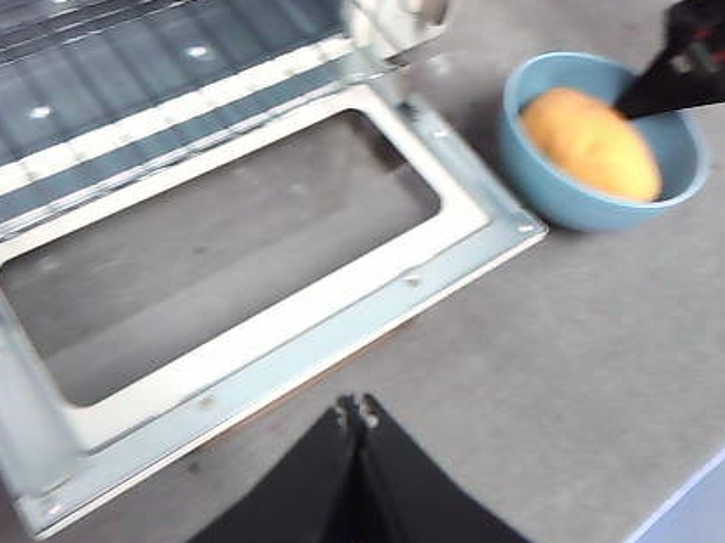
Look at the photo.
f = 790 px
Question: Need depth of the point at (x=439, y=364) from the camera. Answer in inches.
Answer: 17 in.

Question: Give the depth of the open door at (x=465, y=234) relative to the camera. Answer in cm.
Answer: 43 cm.

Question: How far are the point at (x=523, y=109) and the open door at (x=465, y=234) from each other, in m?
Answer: 0.11 m.

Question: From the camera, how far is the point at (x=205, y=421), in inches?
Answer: 14 in.

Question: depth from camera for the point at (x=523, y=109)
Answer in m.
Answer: 0.49 m.

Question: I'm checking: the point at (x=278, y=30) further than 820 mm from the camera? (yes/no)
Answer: No.

